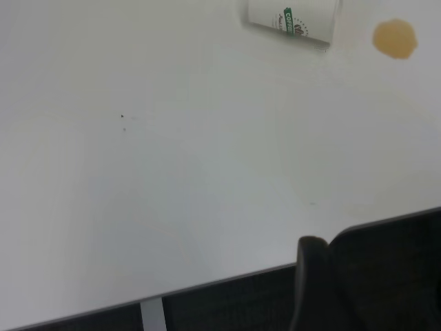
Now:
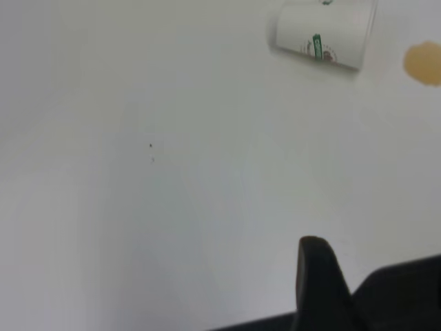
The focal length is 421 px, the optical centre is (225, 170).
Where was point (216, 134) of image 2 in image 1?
[191, 104]
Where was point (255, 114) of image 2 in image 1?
[230, 86]
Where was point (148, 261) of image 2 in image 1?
[122, 226]
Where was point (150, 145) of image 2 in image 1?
[125, 116]
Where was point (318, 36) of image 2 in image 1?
[289, 9]
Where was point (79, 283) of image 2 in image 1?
[52, 249]
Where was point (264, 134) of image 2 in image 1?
[238, 104]
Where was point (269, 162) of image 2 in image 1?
[242, 131]
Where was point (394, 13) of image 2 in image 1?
out of view
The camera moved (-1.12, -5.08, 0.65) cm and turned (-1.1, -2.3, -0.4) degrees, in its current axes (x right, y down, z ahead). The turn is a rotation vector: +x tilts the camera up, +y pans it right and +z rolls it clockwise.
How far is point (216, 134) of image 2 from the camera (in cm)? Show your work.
In image 1: (191, 104)
Lens distortion: small
With the camera's turn undone = (191, 104) rotated by (1.1, 2.3, 0.4) degrees = (208, 96)
Disparity in y = 96 − 134 = -38 px
Pixels from centre = 96 − 170 = -74 px
Depth = (focal length × move down − pixels from centre × move ahead) / disparity = (421 × (-5.08) − (-74) × 0.65) / (-38) = (-2138.68 − (-48.1)) / (-38) = -2090.58 / (-38) = 55.0 cm
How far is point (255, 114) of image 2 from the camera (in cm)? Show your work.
In image 1: (230, 86)
Lens distortion: small
With the camera's turn undone = (230, 86) rotated by (1.1, 2.3, 0.4) degrees = (248, 78)
Disparity in y = 78 − 114 = -36 px
Pixels from centre = 78 − 170 = -92 px
Depth = (focal length × move down − pixels from centre × move ahead) / disparity = (421 × (-5.08) − (-92) × 0.65) / (-36) = (-2138.68 − (-59.8)) / (-36) = -2078.88 / (-36) = 57.7 cm
